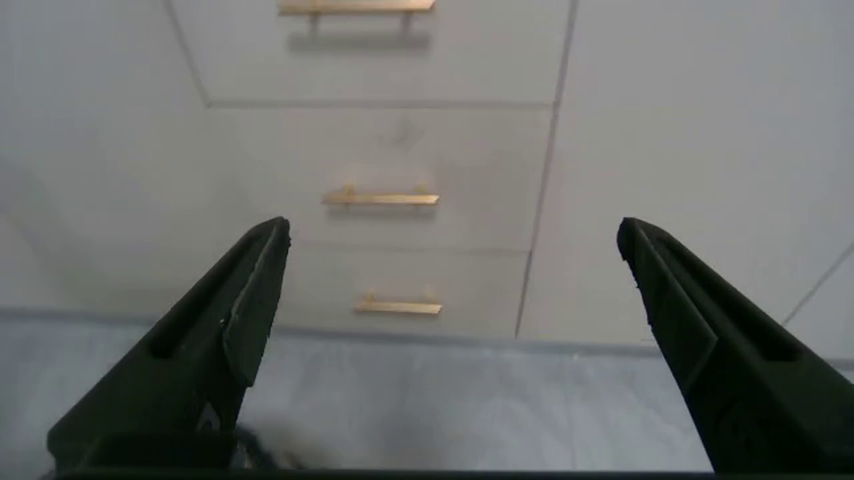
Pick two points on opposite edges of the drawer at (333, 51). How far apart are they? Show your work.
Actual span ≈ 39.8 cm
Edges: (190, 51), (561, 51)
Span in pixels = 561 − 190 = 371 px
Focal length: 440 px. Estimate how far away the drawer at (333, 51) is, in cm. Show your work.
Distance from the camera = focal length × actual span / span in pixels = 440 × 39.8 / 371 = 47.2 cm
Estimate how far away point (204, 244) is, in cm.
70.4
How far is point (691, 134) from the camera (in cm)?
48.8
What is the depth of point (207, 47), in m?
0.472
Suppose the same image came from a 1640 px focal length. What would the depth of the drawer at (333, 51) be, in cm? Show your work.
Distance from the camera = focal length × actual span / span in pixels = 1640 × 39.8 / 371 = 175.9 cm
